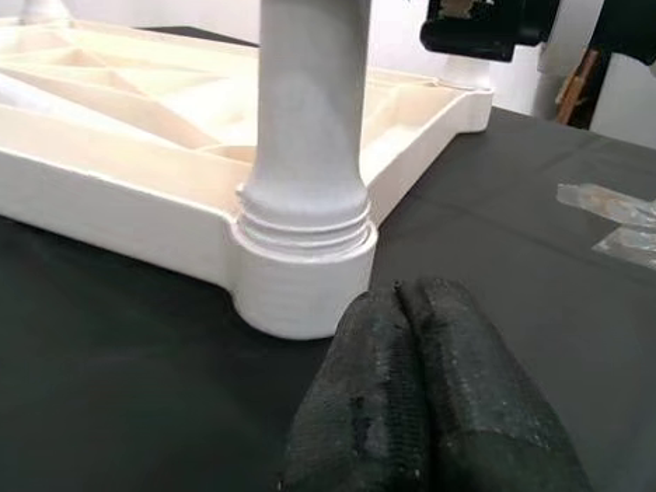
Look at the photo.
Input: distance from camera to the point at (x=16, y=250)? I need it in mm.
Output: ~286mm
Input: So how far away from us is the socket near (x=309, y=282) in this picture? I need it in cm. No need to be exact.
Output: ~22cm
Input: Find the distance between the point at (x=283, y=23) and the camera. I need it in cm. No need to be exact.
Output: ~18cm
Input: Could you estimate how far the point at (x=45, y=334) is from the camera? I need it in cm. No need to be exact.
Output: ~24cm
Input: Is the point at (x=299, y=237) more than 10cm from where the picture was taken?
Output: yes
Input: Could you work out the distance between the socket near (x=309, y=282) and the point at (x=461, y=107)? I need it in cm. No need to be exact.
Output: ~33cm
